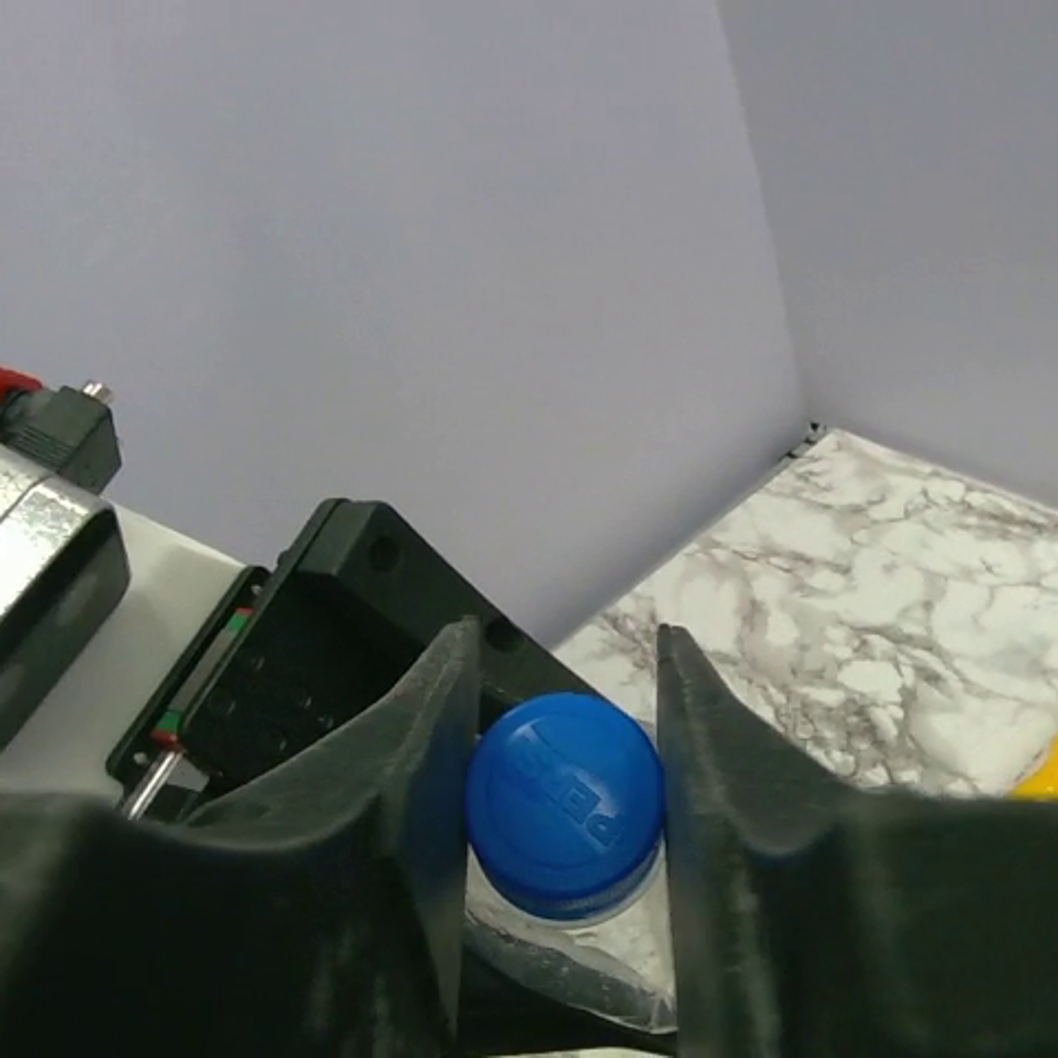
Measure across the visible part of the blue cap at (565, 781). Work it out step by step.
Physical size ≈ 3.2 cm
Opposite edges: (565, 693), (565, 924)
Size in pixels = 924 − 693 = 231 px
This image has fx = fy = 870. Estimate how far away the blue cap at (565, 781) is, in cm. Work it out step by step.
Depth = focal length × physical size / size in pixels = 870 × 3.2 / 231 = 12.1 cm
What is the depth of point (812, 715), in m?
0.743
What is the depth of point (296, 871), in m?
0.063
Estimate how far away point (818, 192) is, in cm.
81.8
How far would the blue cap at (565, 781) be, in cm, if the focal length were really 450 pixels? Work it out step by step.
Depth = focal length × physical size / size in pixels = 450 × 3.2 / 231 = 6.2 cm
